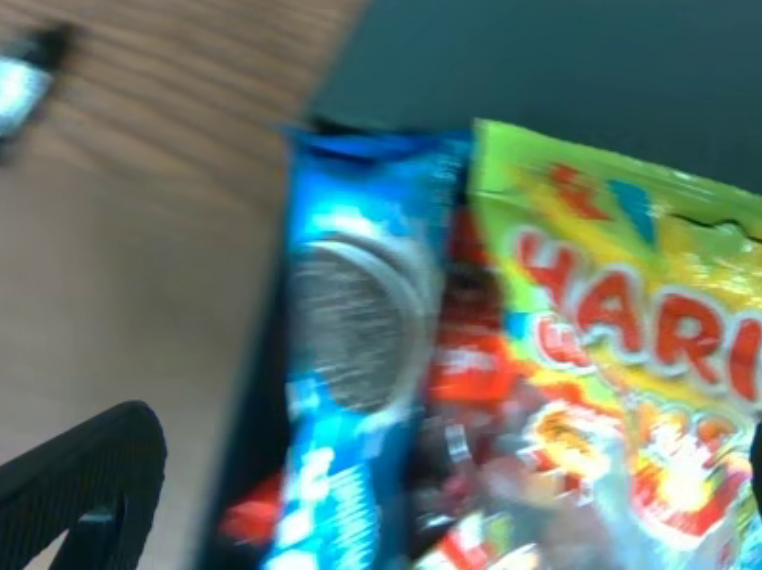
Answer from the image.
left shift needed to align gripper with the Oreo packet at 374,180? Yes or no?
yes
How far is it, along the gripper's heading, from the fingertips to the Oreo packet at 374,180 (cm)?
7.8 cm
